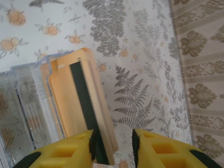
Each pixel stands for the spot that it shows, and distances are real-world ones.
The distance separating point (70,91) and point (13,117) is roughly 4.4 inches.
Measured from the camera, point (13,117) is 6.6 inches away.
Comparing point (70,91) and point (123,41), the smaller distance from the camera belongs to point (70,91).
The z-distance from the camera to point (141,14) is 11.7 inches.
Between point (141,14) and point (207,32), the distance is 6.7 inches.
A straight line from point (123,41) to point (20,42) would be 6.7 inches long.
